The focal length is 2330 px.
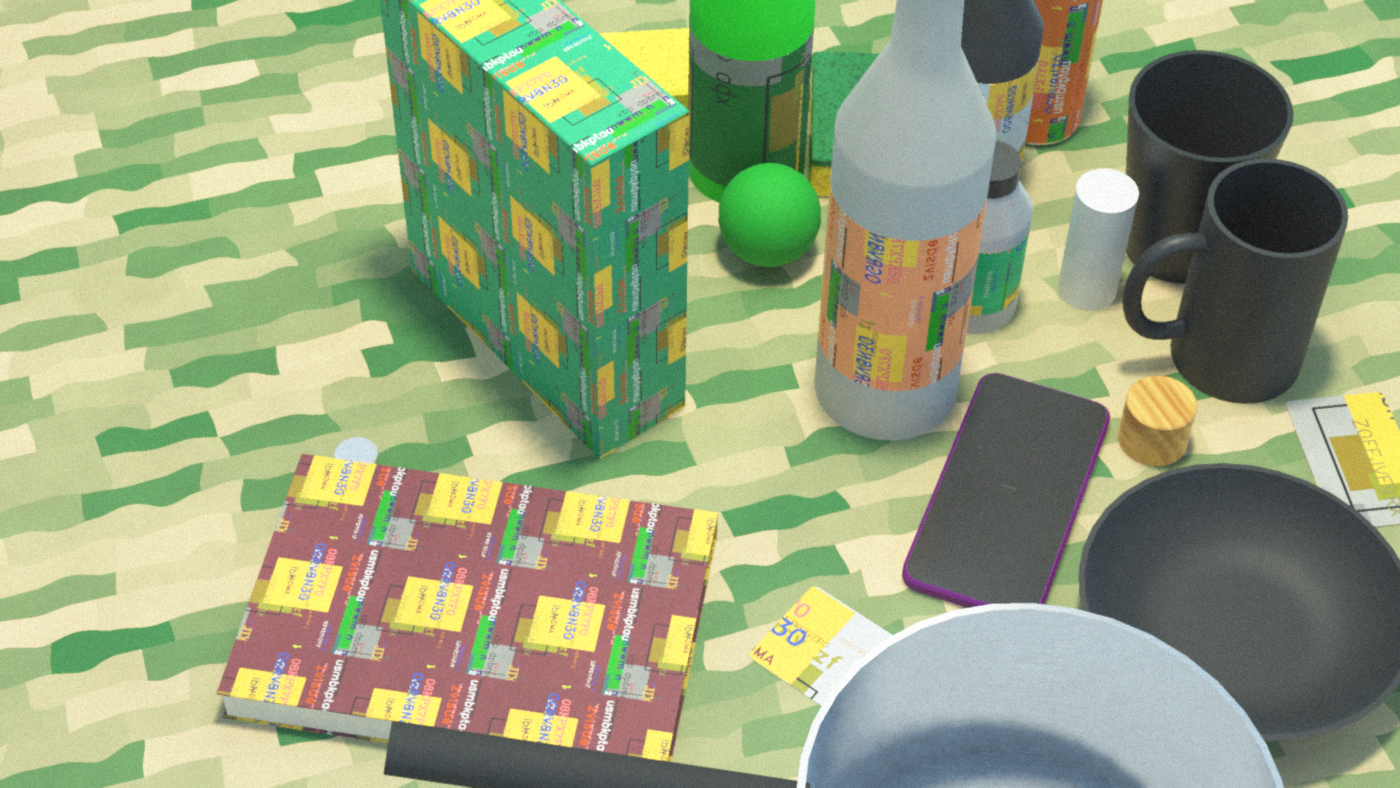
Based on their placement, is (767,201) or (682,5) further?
(682,5)

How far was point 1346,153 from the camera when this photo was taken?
53.50 inches

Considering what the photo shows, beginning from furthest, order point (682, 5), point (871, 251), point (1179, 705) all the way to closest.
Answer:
point (682, 5), point (871, 251), point (1179, 705)

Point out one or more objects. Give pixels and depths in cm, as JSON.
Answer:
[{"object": "cup", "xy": [1197, 122], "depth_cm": 128.4}, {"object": "bowl", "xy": [1255, 590], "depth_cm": 115.2}]

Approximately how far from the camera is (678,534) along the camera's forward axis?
1.148 metres

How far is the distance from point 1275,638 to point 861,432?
234mm

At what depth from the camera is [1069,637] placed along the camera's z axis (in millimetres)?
1019

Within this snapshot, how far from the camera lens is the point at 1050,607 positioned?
100.9 centimetres

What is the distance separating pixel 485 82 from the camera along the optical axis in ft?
3.572

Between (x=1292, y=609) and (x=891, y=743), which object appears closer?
(x=891, y=743)

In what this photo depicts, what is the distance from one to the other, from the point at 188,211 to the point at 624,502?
0.334 metres

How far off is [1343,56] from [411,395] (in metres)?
0.608

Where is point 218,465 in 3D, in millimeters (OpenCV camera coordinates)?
(-247, 37, 1199)

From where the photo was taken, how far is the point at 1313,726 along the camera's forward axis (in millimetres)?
1083

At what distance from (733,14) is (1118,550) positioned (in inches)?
13.47

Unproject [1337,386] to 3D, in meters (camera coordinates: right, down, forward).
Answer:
(0.340, -0.004, 1.244)

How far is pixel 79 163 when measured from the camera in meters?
1.339

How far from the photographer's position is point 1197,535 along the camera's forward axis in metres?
1.167
